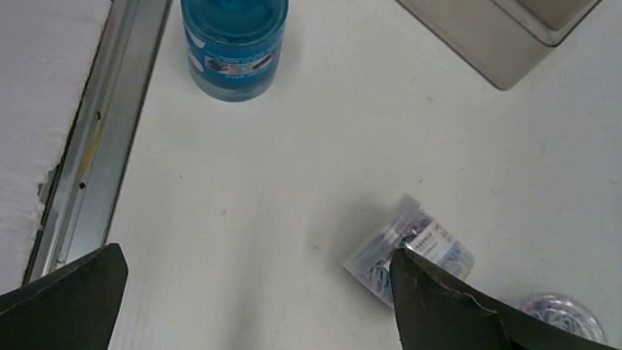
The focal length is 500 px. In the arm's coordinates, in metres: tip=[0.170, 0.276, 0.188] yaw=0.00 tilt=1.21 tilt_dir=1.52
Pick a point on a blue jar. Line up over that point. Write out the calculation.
Blue jar: pixel (234, 24)
Spot straight below the gripper: (230, 317)
Offset right in the picture ~ -0.007 m
Offset up in the picture ~ 0.163 m
Picture right, in the arm's axes = (cos(yaw), sin(yaw)) = (cos(0.00), sin(0.00)) = (1.000, 0.000)
Picture up, in the arm's axes = (-sin(yaw), cos(yaw)) = (0.000, 1.000)
Move = offset right * picture right + offset up * picture up = -0.007 * (1.000, 0.000) + 0.163 * (0.000, 1.000) = (-0.007, 0.163) m
Goal = tip + move = (0.170, 0.276) + (-0.007, 0.163) = (0.163, 0.439) m
Distance to move = sqrt((-0.007)**2 + 0.163**2) = 0.163 m
Already lined up (within 0.02 m)? 0.163 >= 0.02, so no
